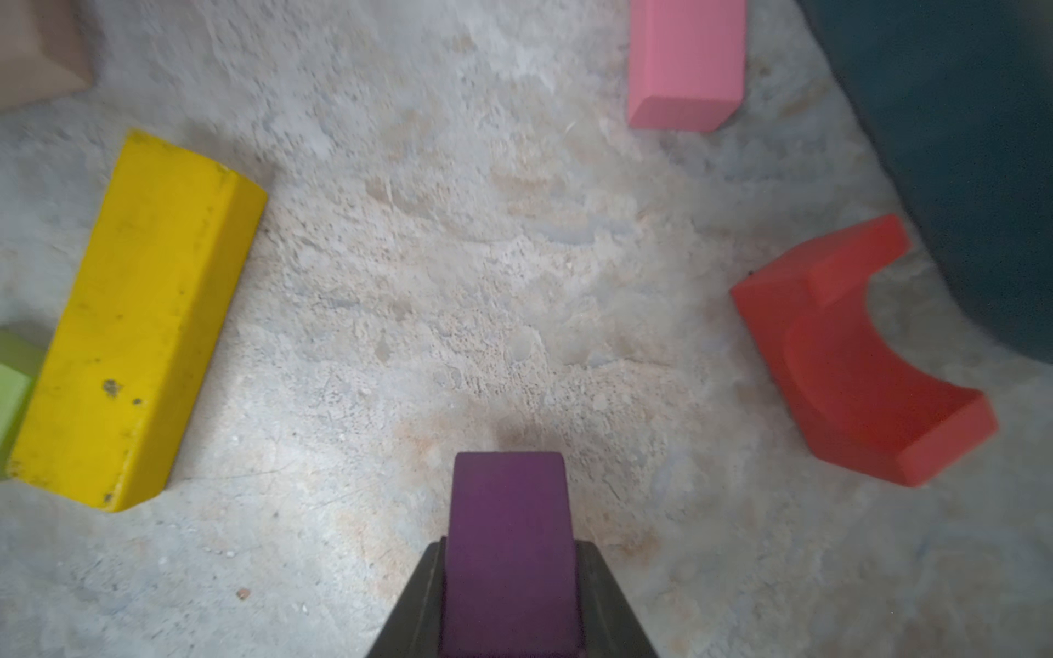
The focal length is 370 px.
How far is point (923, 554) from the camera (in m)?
0.126
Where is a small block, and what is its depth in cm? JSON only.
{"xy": [685, 35], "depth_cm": 10.3}
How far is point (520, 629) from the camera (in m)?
0.071
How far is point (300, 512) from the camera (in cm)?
11.3
